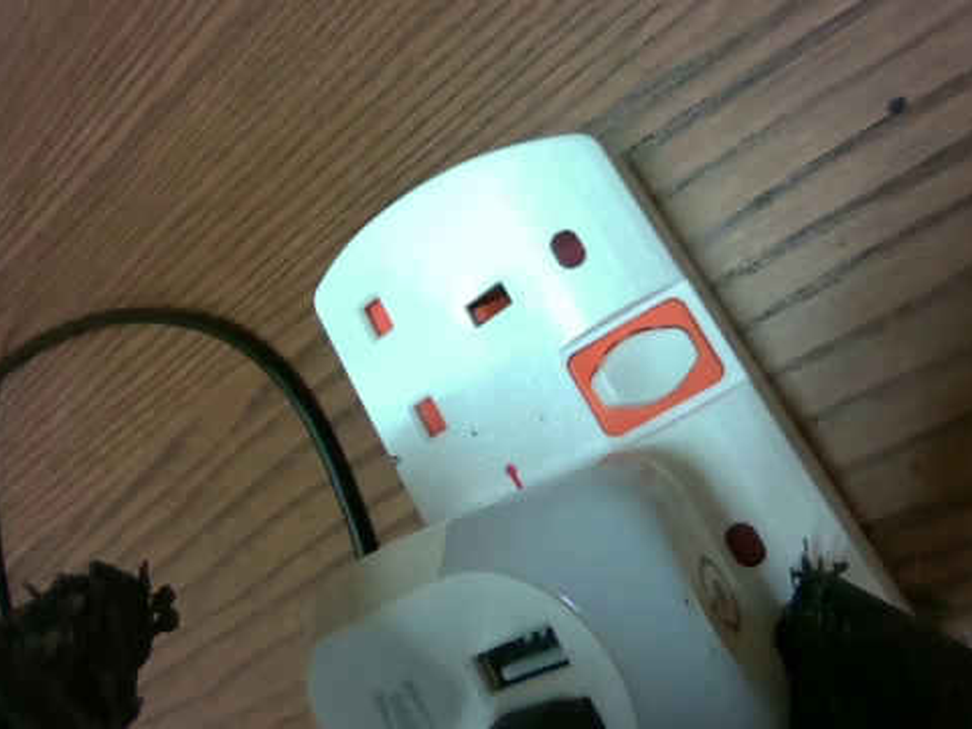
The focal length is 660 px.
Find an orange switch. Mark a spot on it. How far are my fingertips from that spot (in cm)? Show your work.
Where the fingertips would meet: pixel (470, 603), depth ≈ 9.5 cm
Orange switch: pixel (644, 369), depth ≈ 10.7 cm
Forward = object depth - fingertip depth = 10.7 - 9.5 = 1.2 cm
Right of the fingertips ≈ 2.8 cm
Down from the fingertips ≈ -3.4 cm
Total distance = √(forward² + right² + down²) = √(1.2² + 2.8² + (-3.4)²) = 4.6 cm
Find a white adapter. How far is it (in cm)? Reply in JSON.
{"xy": [499, 606], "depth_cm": 8.2}
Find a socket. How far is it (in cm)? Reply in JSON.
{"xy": [499, 264], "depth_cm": 11.6}
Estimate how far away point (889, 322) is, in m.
0.110
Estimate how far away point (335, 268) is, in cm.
13.3
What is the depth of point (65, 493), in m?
0.232
